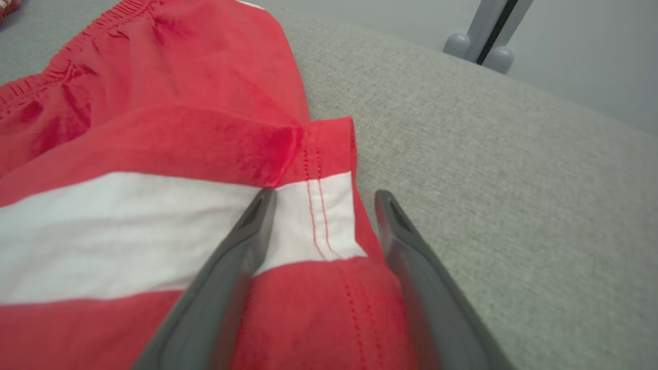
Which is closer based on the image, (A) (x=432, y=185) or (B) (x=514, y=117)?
(A) (x=432, y=185)

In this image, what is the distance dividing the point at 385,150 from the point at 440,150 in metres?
0.030

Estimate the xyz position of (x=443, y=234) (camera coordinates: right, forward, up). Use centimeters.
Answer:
(5.0, 10.7, -2.3)

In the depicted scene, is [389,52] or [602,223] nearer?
[602,223]

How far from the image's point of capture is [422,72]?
17.3cm

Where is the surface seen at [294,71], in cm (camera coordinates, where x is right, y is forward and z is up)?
(-1.9, 14.0, 6.2)

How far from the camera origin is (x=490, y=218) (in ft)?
0.368

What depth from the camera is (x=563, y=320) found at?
0.299 ft

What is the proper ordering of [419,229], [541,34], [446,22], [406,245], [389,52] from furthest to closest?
[446,22] → [541,34] → [389,52] → [419,229] → [406,245]

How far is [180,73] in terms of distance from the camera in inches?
5.09

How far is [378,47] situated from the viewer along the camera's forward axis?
0.620 ft

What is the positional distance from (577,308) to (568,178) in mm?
69

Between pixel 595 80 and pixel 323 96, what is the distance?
1.491ft

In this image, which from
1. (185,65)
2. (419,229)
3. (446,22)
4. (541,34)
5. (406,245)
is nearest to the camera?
(406,245)

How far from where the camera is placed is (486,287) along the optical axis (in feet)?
0.317

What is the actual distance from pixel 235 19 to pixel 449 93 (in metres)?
0.141

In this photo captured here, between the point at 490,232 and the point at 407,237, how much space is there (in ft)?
0.177

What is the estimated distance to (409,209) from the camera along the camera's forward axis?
11.3 centimetres

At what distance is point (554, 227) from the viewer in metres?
0.112

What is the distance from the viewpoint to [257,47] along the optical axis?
0.466 feet

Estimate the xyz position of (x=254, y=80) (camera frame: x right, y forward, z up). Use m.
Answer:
(-0.037, 0.126, 0.051)

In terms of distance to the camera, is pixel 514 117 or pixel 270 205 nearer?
pixel 270 205

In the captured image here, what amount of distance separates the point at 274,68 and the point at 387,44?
0.105 metres
